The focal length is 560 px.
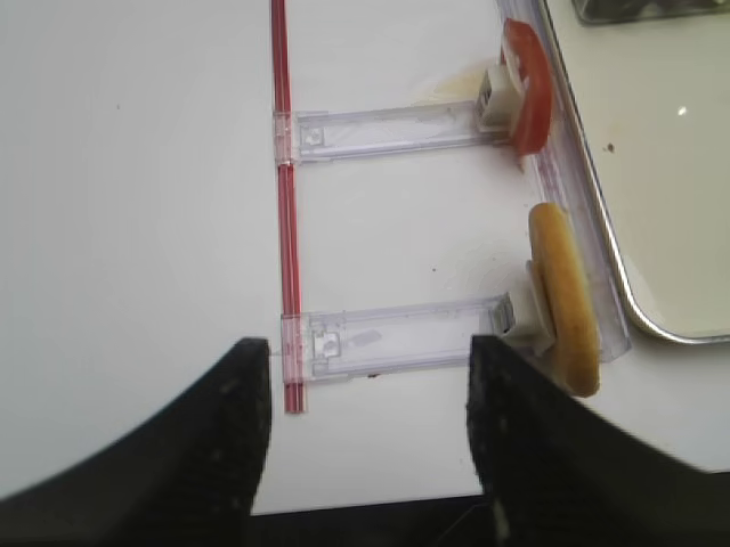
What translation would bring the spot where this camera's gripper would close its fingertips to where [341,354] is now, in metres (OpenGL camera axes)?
(-0.015, -0.033, -0.195)

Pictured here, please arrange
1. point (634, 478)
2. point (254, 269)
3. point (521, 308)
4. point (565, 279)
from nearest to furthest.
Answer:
point (634, 478) < point (565, 279) < point (521, 308) < point (254, 269)

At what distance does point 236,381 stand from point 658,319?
292 millimetres

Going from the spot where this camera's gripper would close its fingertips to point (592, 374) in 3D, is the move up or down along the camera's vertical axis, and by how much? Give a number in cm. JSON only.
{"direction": "down", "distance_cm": 2.5}

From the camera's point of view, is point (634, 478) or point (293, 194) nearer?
point (634, 478)

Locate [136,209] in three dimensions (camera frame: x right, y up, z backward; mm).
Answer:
(-146, 24, -356)

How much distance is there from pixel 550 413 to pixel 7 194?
38.6 cm

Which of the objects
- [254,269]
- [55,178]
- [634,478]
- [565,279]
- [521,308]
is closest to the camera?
[634,478]

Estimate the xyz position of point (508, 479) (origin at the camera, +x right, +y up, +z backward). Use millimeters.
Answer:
(24, -39, -94)

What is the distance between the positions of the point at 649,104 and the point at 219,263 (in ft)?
0.974

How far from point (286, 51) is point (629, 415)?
318 mm

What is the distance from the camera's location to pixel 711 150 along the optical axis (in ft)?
1.170

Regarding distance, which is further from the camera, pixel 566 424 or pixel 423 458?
pixel 423 458

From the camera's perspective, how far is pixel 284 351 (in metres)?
0.318

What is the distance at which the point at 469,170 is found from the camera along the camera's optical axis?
0.359 metres

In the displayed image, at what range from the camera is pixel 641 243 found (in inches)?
13.20

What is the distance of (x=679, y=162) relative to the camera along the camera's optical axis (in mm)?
355

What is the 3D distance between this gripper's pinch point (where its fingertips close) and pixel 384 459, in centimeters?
19.3

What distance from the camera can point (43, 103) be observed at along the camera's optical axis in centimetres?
39.0

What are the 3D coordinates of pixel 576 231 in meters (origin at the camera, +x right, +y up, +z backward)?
(0.128, 0.009, -0.341)

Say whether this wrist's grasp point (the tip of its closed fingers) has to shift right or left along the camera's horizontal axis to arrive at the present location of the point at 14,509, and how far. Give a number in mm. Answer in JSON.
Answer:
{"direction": "left", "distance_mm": 38}

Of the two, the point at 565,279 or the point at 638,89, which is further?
the point at 638,89

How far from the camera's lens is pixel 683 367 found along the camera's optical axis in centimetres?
30.7

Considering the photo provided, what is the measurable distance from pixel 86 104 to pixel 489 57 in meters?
0.282

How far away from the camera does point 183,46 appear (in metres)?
0.405

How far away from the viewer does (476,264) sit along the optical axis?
0.335 metres

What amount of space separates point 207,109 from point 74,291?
14.5cm
